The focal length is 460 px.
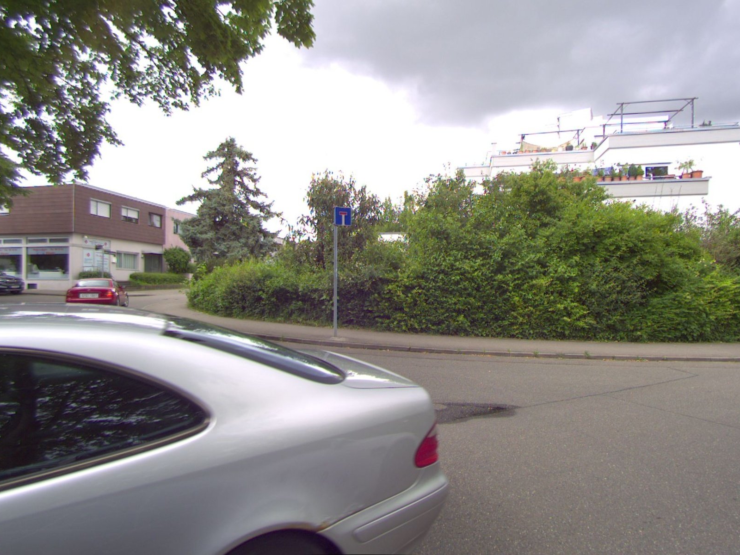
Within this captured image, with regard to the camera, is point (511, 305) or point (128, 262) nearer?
point (511, 305)

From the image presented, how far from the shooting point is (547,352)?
9231mm

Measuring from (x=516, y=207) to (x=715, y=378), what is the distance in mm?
6213

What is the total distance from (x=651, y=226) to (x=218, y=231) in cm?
1791

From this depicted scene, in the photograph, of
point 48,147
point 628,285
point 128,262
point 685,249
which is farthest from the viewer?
point 128,262

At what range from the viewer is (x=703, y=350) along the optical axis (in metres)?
9.57

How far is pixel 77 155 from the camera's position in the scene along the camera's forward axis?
1041cm

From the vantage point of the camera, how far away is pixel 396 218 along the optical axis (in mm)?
49213

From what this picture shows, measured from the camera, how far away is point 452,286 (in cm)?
1148

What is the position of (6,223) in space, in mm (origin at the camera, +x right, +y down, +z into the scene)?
(-25437, -3635, 31380)

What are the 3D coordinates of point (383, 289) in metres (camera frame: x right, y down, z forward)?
(0.35, 0.31, 11.92)

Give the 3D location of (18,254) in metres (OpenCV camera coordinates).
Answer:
(-27.60, -1.78, 35.24)

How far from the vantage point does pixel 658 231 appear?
12.6 metres

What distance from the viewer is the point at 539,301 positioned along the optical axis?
1123 centimetres

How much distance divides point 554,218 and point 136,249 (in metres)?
34.7

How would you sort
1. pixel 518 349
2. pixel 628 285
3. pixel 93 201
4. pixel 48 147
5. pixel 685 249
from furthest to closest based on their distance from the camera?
pixel 93 201, pixel 685 249, pixel 628 285, pixel 48 147, pixel 518 349

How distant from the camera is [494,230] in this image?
12.1 metres

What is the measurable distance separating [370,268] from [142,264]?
105ft

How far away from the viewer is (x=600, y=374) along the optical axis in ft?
24.4

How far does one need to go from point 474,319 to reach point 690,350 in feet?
14.6

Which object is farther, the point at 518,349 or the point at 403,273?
the point at 403,273

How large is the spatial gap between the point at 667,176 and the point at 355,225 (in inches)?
526

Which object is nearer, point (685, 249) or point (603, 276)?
point (603, 276)
